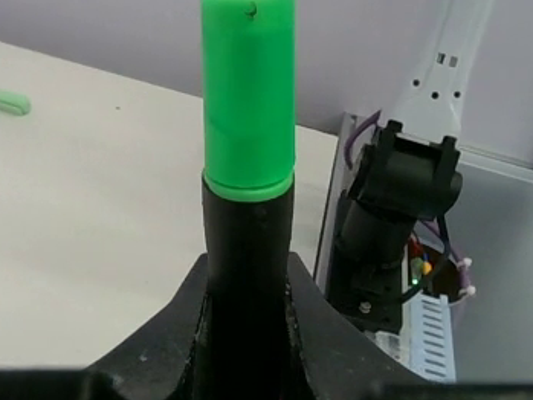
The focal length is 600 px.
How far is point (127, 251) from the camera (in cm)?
54.2
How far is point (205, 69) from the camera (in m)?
0.097
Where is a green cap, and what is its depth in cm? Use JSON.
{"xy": [248, 17], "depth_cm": 8.9}
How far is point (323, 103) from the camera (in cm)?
85.5
